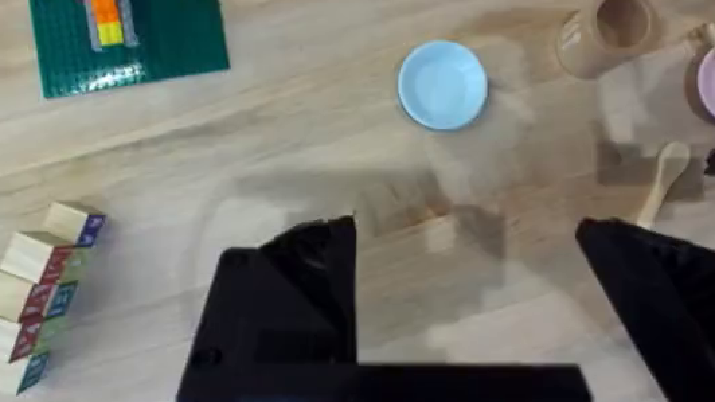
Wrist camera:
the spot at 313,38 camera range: 43.9 centimeters
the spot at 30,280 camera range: 36.0 centimeters
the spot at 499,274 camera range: 43.8 centimeters
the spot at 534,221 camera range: 44.2 centimeters
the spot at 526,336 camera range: 43.6 centimeters
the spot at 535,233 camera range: 44.1 centimeters
